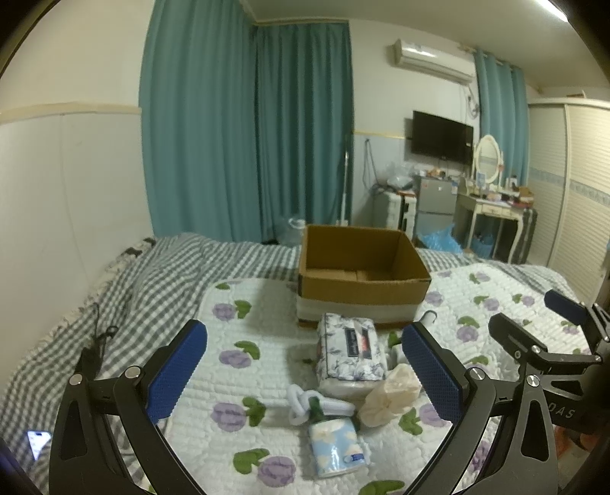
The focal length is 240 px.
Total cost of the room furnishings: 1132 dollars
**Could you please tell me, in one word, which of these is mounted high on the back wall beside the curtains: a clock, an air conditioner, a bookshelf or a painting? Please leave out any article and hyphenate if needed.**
Air-conditioner

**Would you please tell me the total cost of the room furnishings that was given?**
The total cost given is 1132 dollars.

**i need the depth for the floral tissue pack at [349, 348]
Report lengths in mm. Leave out the unit.**
282

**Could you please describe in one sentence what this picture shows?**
A two-jawed gripper is held over a bed with a floral quilt, where several small items lie in front of an open cardboard box, with teal curtains and bedroom furniture behind.

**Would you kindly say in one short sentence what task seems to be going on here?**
The gripper seems to be about to pack the items on the bed into a container.

